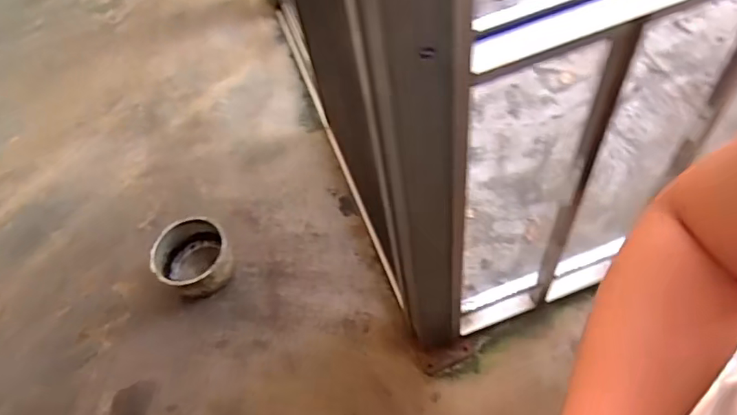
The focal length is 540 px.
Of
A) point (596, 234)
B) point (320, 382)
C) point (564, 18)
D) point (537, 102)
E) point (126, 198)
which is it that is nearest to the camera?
point (564, 18)

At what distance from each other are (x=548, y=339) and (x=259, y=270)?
0.82 m

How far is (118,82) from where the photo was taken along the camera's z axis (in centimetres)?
203.0

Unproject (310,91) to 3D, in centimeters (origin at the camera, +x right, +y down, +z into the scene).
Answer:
(-21.6, -43.1, 199.8)

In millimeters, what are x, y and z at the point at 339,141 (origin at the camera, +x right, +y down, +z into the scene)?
(-95, -213, 1744)

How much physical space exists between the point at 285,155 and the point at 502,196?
2.405ft

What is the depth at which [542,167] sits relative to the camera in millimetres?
1771

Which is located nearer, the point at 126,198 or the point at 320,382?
the point at 320,382

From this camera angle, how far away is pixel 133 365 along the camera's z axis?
144.0 cm

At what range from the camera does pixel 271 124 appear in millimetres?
1872

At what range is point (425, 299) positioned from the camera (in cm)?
113.5

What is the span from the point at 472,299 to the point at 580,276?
30.0 cm

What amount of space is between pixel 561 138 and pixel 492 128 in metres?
0.23

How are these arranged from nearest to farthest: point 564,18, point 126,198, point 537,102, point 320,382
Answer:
point 564,18, point 320,382, point 126,198, point 537,102

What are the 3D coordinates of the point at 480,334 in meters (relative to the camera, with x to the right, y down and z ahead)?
(0.293, 0.333, 1.407)

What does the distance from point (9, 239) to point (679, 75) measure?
7.630 ft

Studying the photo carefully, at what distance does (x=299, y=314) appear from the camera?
148.8 cm

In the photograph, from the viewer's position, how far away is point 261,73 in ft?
6.49

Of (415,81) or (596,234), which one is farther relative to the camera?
(596,234)

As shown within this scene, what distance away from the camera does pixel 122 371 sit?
4.710 feet

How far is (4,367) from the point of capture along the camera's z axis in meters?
1.52

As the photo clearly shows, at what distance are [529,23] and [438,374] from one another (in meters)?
0.95
